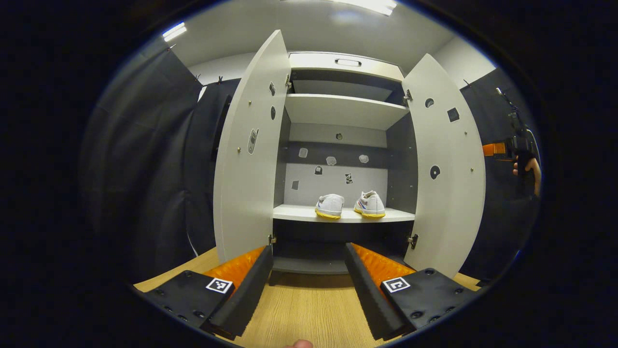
Query: I wonder if the point at (379, 149) is further away from the camera than the shoe cabinet at (345, 108). (Y/N)
Result: Y.
Query: Need depth of the point at (196, 204) from the camera. I need it in centimetres. Number only.
Result: 83.2
Query: What's the distance to the point at (358, 108) from the camera position in centimetres? Number only.
Result: 51.1
Query: Determine whether the point at (384, 244) is positioned at a distance of less than 83 cm from the camera. (Y/N)
Result: Y.
Query: Which one is closer to the lens, the point at (427, 111) or the point at (417, 169), in this image?
Result: point at (427, 111)
